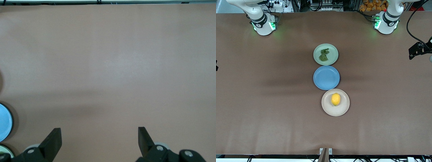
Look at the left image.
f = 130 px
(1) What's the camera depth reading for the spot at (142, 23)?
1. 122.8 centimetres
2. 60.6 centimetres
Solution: 2
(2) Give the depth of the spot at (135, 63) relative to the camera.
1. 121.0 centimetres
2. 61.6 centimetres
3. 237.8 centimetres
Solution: 2
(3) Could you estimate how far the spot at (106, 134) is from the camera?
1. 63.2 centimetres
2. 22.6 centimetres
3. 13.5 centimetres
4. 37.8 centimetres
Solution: 1
